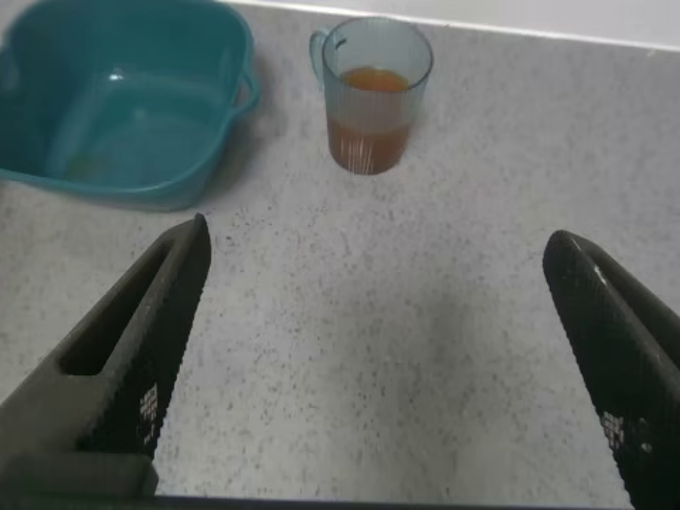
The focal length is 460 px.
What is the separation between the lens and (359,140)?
14.97 inches

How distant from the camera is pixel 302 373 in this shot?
343 millimetres

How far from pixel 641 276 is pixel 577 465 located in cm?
17.1

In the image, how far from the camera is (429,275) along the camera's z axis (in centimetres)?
38.3

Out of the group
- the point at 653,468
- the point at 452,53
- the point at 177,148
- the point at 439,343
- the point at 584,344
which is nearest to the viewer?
the point at 653,468

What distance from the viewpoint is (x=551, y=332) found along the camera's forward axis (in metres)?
0.364

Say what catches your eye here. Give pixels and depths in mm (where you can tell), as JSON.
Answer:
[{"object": "liquid", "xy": [373, 81]}, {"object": "basin", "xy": [114, 98], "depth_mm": 453}]

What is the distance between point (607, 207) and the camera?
0.420 m

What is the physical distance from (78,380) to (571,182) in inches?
17.72

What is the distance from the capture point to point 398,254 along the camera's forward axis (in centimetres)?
39.1

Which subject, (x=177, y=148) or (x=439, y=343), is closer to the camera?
(x=439, y=343)

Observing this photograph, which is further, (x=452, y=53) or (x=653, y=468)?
(x=452, y=53)

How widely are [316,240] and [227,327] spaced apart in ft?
0.342

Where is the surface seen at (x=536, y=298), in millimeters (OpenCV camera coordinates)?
(161, 35, 377)

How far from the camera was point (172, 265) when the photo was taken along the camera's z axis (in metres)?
0.100

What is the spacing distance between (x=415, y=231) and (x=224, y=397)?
0.206m

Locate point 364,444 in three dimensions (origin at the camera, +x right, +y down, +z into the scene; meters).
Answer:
(0.017, 0.133, 0.322)

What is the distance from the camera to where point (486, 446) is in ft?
1.061
